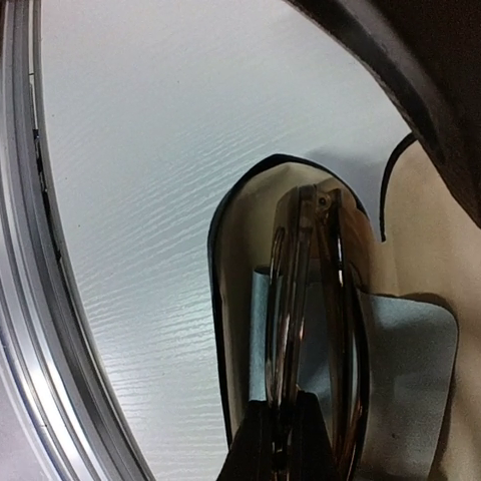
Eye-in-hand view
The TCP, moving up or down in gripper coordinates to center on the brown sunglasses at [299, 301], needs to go 2.7 centimeters up.
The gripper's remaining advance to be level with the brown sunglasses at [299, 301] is 2.3 centimeters.
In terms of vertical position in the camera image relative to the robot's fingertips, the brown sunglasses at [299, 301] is further up.
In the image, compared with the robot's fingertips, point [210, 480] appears lower.
